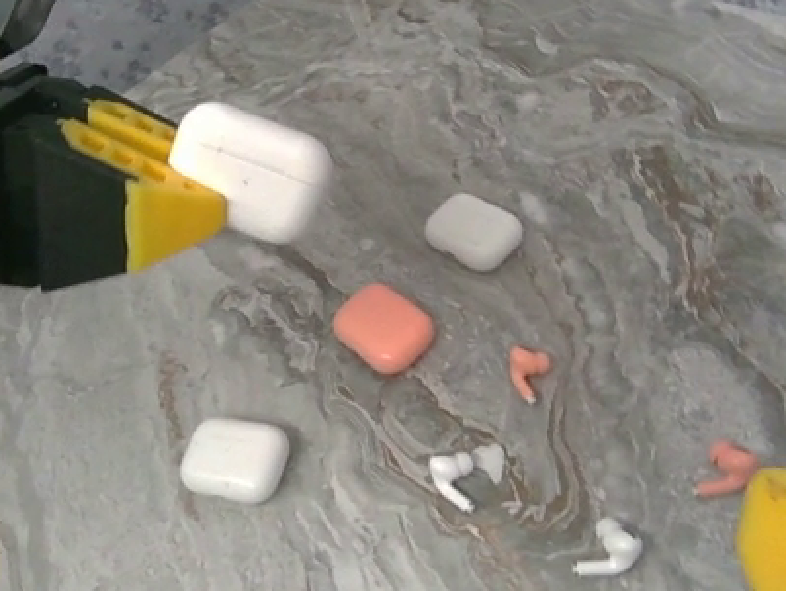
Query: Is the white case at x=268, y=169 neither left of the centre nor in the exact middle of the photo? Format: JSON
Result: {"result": "no"}
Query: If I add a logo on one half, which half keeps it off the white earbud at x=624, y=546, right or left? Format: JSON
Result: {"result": "left"}
